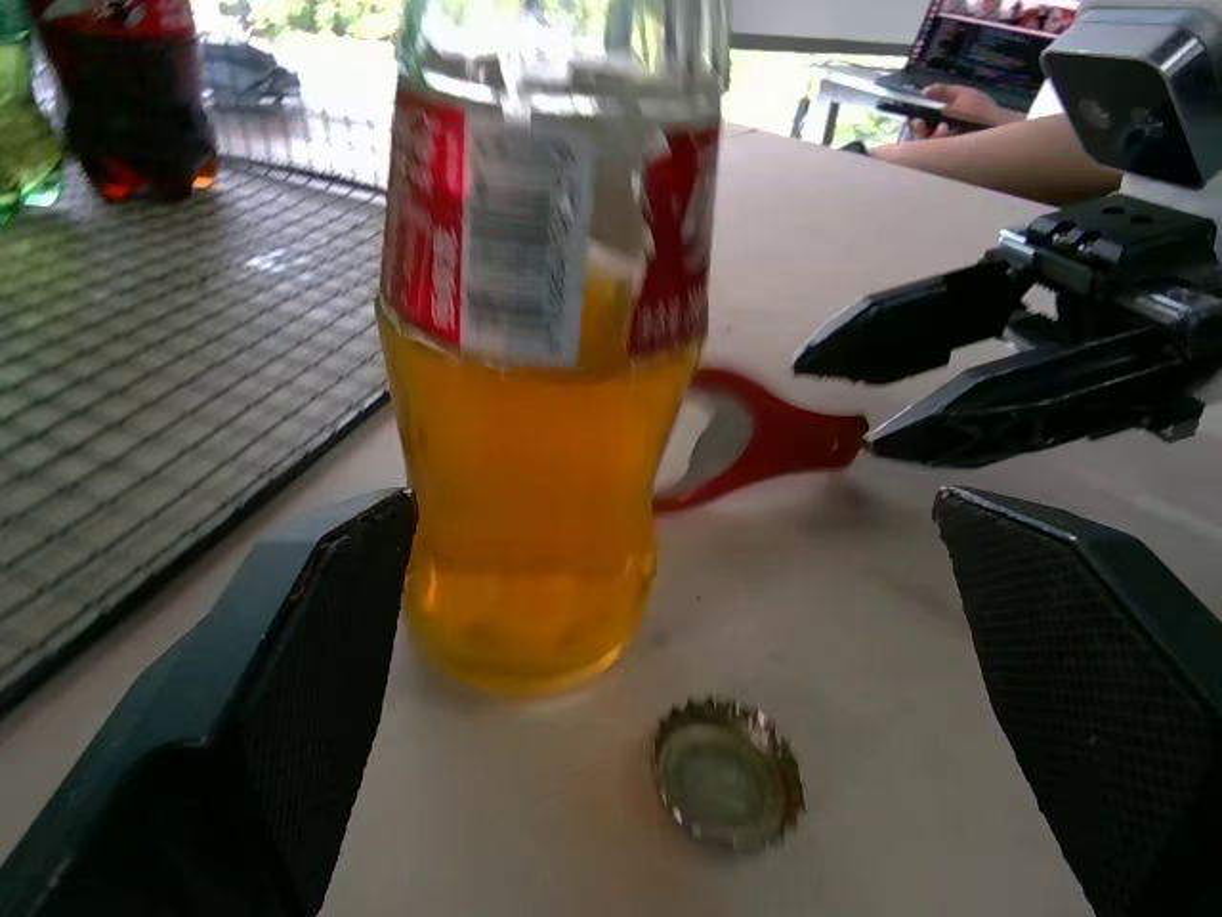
Side to side, the width of the cap is about 0.028 meters.
